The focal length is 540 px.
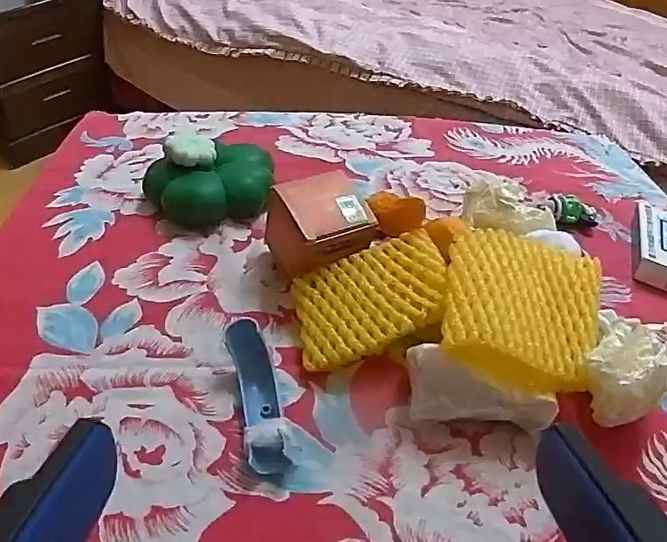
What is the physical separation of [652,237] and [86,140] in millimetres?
484

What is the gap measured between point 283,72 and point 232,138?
685mm

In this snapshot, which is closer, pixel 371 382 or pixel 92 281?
pixel 371 382

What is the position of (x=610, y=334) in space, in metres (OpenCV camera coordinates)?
(0.129, 0.029, 0.225)

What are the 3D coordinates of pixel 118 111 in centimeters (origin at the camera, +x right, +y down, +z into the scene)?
(-71.2, -53.0, 162.6)

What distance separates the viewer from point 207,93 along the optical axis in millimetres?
1265

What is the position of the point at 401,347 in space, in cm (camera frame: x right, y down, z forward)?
(3.5, 3.9, 27.2)

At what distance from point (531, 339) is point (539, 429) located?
0.04 meters

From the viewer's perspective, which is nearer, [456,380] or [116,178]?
[456,380]

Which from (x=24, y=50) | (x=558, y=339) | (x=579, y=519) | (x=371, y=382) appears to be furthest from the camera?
(x=24, y=50)

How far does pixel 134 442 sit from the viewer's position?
22.2 centimetres

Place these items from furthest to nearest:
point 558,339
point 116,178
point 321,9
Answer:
point 321,9 > point 116,178 > point 558,339

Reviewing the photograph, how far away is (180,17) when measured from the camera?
1259mm

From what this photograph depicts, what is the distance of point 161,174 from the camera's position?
351 millimetres

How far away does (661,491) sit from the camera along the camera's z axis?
0.679 feet

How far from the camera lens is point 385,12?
1.10 m

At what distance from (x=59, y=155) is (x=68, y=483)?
0.42 m

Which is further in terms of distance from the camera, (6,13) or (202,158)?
(6,13)

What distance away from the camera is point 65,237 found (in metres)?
0.33

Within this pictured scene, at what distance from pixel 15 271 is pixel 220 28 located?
3.448 ft

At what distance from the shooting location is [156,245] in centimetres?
33.2

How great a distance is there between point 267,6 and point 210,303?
3.569 feet

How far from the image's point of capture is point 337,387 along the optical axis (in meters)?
0.26
